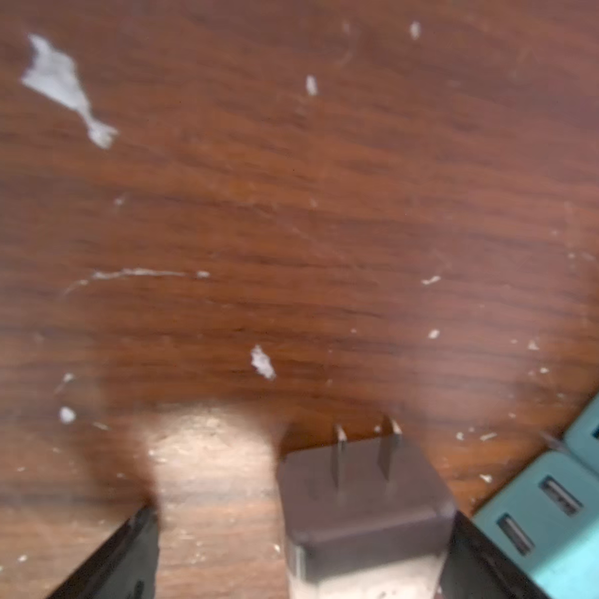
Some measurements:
**I need to center on the loose beige plug at x=363, y=498. Shift left or right?**
Confirmed: right.

**In the camera's picture, would you move the gripper up or down to point at the loose beige plug at x=363, y=498?**
The answer is up.

**Looking at this photo, what's the depth of the loose beige plug at x=363, y=498? A rough figure will do.**
Its depth is about 8 centimeters.

